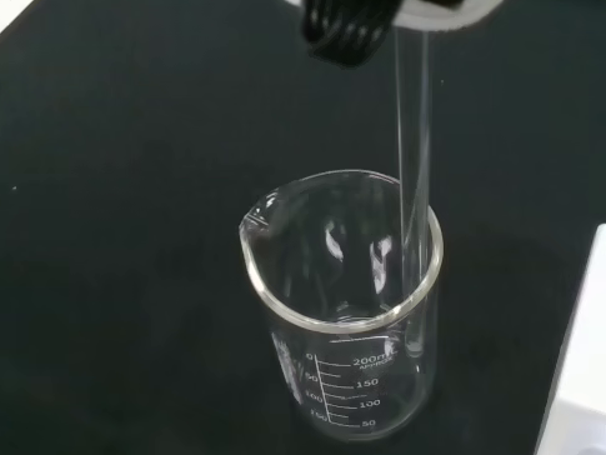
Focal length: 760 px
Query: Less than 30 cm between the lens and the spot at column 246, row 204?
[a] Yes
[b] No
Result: b
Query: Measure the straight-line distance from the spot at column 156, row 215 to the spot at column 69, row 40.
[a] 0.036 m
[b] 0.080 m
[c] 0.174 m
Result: c
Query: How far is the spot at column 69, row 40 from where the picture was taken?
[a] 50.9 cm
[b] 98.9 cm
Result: a
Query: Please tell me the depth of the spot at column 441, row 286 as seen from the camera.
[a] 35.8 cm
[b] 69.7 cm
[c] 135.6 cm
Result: a
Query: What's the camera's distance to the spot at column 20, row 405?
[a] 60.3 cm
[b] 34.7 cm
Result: b
